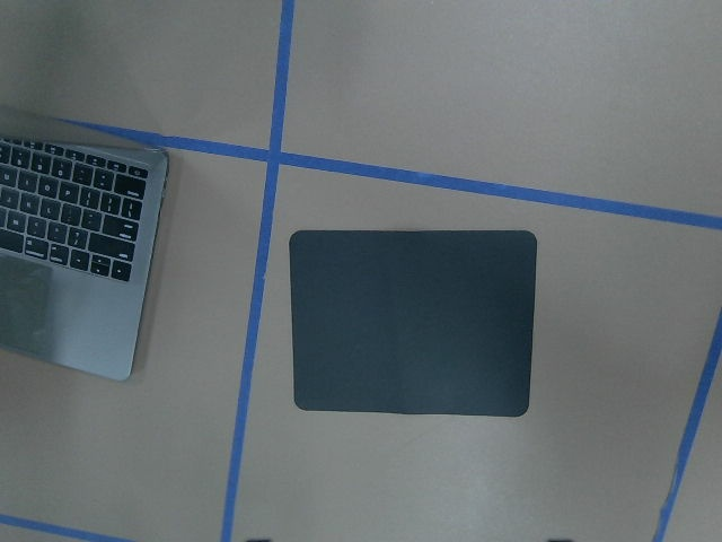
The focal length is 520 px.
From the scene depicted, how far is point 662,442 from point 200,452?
42.1cm

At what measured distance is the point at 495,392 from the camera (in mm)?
461

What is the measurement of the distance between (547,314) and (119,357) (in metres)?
0.39

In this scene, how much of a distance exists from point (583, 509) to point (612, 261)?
0.23 metres

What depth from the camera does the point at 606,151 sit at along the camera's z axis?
41.6cm

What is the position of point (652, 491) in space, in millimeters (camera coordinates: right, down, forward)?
(262, 200, 465)

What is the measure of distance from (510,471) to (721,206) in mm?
286

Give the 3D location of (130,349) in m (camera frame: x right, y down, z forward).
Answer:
(-0.211, 0.073, 0.475)

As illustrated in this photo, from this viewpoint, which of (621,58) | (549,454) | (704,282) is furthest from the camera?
(549,454)

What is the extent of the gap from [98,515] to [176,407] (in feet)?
0.49

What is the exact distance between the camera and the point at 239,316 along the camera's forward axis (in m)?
0.47

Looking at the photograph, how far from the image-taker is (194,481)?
1.649 feet

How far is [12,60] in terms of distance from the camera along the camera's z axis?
44.2cm

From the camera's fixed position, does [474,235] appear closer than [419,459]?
Yes

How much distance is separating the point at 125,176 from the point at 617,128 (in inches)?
16.01

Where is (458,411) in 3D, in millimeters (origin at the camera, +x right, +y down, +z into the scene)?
(87, 128, 467)

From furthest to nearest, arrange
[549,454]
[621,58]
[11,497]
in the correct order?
[11,497] > [549,454] > [621,58]

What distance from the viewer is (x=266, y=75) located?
1.401ft

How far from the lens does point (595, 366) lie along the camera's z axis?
1.474 ft

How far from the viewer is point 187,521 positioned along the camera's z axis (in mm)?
511

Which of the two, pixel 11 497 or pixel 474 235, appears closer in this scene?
pixel 474 235

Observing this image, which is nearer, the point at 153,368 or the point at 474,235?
the point at 474,235

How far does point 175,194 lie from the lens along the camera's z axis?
45.2 cm
